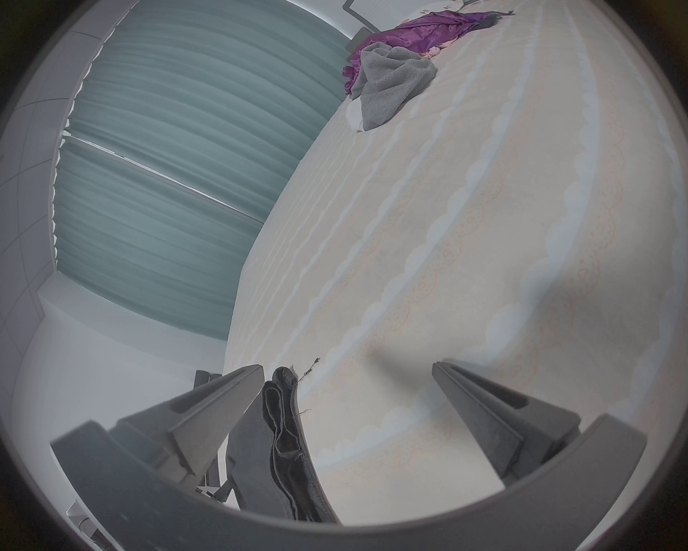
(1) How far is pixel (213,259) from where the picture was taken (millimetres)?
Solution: 1512 millimetres from the camera.
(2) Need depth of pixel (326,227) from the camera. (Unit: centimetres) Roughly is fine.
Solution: About 29 centimetres from the camera.
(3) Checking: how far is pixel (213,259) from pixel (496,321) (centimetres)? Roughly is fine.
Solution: Approximately 194 centimetres.
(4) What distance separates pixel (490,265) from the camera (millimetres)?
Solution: The depth is 90 millimetres.
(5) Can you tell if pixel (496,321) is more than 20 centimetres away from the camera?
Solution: no
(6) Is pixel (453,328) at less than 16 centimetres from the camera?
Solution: yes
